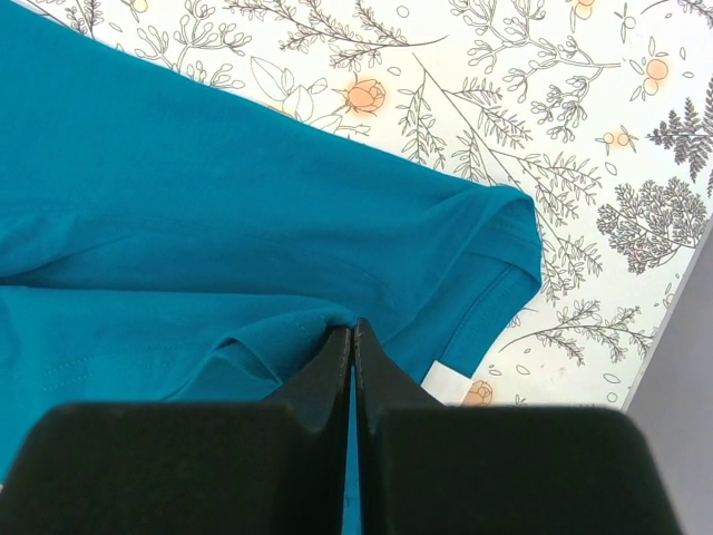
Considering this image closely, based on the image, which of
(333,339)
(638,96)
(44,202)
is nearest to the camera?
(333,339)

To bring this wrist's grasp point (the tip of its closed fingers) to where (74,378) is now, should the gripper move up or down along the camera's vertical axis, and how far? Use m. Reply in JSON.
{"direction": "down", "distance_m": 0.033}

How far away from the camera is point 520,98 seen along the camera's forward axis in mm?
234

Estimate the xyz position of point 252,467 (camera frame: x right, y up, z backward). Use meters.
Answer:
(-0.007, -0.014, -0.031)

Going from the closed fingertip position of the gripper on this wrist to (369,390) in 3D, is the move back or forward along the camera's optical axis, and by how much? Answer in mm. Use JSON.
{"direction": "back", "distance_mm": 63}

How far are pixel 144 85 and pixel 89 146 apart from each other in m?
0.039

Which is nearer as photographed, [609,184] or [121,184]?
[121,184]

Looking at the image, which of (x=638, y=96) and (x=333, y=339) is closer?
(x=333, y=339)

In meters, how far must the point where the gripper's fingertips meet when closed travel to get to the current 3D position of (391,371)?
0.052

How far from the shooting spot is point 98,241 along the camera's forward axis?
20.9 cm

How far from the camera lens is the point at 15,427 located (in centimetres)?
21.4

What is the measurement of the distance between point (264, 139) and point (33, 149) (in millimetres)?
107

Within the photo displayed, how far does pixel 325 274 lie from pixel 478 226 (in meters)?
0.082

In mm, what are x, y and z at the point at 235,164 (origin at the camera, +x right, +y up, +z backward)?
(-59, 53, -214)

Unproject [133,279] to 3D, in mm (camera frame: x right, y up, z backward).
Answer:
(-111, -3, -215)

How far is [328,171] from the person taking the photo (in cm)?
21.9

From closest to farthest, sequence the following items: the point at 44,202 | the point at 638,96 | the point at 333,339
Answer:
the point at 333,339, the point at 44,202, the point at 638,96

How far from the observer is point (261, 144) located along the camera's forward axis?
21.4cm

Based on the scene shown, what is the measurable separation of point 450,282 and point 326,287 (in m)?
0.065

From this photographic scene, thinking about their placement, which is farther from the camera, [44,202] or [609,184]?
[609,184]

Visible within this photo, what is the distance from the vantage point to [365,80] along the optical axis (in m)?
0.224

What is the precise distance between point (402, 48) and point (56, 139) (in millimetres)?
175

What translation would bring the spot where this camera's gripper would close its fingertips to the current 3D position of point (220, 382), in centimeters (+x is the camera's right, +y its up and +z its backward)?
(-6.4, -3.4, -6.1)

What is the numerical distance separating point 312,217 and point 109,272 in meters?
0.103

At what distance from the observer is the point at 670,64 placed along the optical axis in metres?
0.243

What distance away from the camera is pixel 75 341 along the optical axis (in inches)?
8.27

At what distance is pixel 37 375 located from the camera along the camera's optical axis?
8.30 inches
